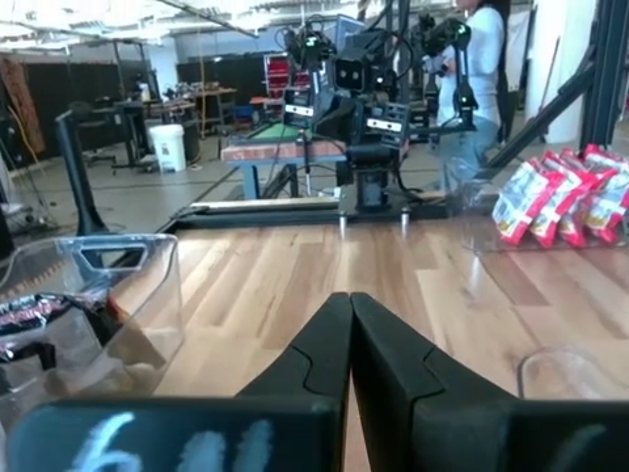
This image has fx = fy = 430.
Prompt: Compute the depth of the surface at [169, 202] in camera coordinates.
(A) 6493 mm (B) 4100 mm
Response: B

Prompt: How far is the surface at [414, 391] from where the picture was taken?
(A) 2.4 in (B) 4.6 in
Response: A

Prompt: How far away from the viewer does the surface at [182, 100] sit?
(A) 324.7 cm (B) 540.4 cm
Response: B

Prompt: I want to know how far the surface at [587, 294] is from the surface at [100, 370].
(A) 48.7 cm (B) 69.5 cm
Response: A

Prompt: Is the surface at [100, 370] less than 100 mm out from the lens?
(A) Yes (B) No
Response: B

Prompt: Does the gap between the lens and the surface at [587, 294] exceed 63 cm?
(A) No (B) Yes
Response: A

